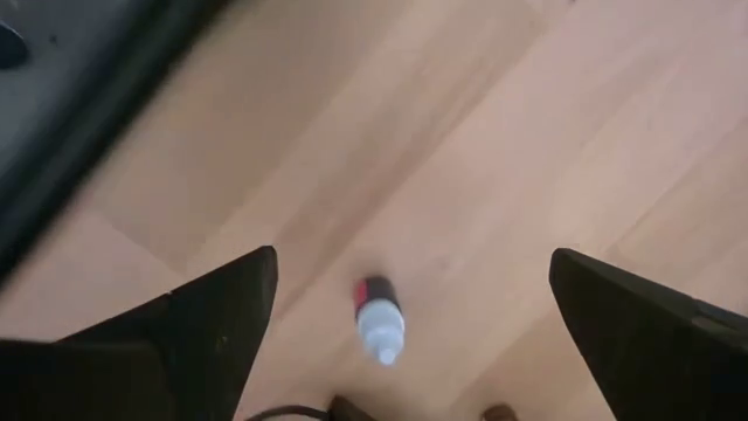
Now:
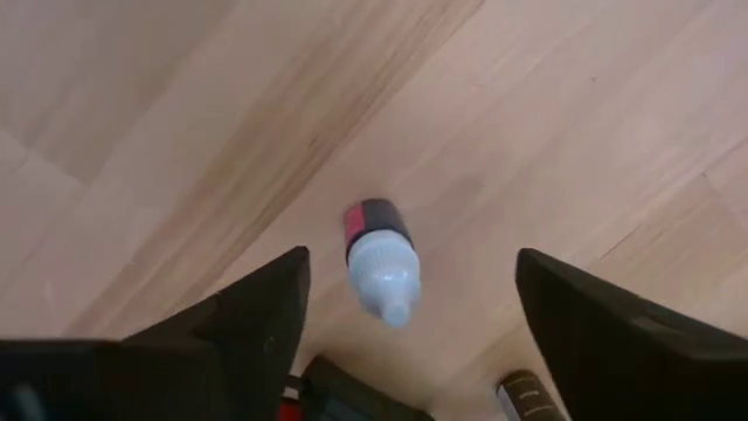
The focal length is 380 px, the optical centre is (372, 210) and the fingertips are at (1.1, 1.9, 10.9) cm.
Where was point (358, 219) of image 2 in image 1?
[363, 292]
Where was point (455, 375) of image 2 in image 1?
[448, 409]
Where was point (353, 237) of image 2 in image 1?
[360, 304]
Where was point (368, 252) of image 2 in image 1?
[371, 316]
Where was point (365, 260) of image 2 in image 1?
[369, 323]
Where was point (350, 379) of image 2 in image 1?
[360, 412]
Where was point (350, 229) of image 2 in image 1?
[358, 299]
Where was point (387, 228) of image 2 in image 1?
[382, 297]
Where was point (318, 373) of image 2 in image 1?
[338, 409]
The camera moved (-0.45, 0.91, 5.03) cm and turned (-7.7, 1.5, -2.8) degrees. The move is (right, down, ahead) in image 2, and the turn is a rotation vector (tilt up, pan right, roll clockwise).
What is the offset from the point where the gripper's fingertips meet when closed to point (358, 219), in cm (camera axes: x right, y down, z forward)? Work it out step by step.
Match in image 1: (363, 292)
Lens distortion: small
Corrected for the turn = (363, 292) rotated by (7.7, -1.5, 2.8) degrees = (351, 239)
Disparity in y = 239 - 219 = 20 px
Pixels from centre = 239 - 210 = 29 px
Depth = (focal length * move down - pixels from centre * move ahead) / disparity = (380 * 0.91 - 29 * 5.03) / 20 = (345.8 - 145.87) / 20 = 199.93 / 20 = 10.0 cm
Right of the camera = (x - centre x) * depth / focal length = (358 - 372) * 10.0 / 380 = -0.4 cm
Down from the camera = (y - centre y) * depth / focal length = (219 - 210) * 10.0 / 380 = 0.2 cm
Offset = (right, down, depth) - fingertips = (-0.4, 0.2, 10.0) - (1.1, 1.9, 10.9) = (-1.5, -1.7, -0.9) cm
Between the fingers? no
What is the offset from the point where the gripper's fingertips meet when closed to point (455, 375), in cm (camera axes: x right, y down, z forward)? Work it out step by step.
Match in image 1: (448, 409)
Lens distortion: small
Corrected for the turn = (448, 409) rotated by (7.7, -1.5, 2.8) degrees = (426, 350)
Disparity in x = 426 - 455 = -29 px
Pixels from centre = 426 - 372 = 54 px
Depth = (focal length * move right - pixels from centre * move ahead) / disparity = (380 * (-0.45) - 54 * 5.03) / (-29) = (-171 - 271.62) / (-29) = -442.62 / (-29) = 15.3 cm
Right of the camera = (x - centre x) * depth / focal length = (455 - 372) * 15.3 / 380 = 3.3 cm
Down from the camera = (y - centre y) * depth / focal length = (375 - 210) * 15.3 / 380 = 6.6 cm
Offset = (right, down, depth) - fingertips = (3.3, 6.6, 15.3) - (1.1, 1.9, 10.9) = (2.2, 4.7, 4.4) cm
Between the fingers? no
